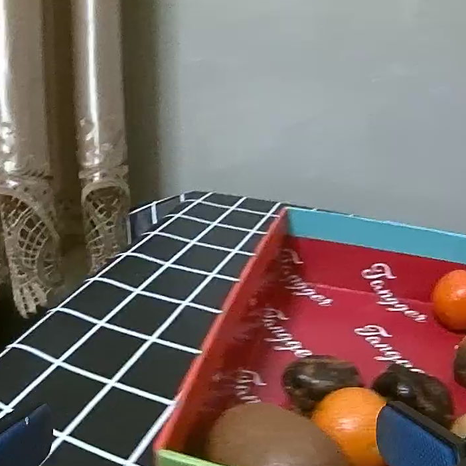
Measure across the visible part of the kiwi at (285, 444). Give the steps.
Real size ≈ 5.3 cm
Opposite edges: (211, 426), (346, 459)
Size in pixels = √((346 − 211)² + (459 − 426)²) = 139 px
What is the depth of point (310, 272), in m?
0.360
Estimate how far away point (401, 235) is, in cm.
32.8
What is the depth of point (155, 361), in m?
0.286
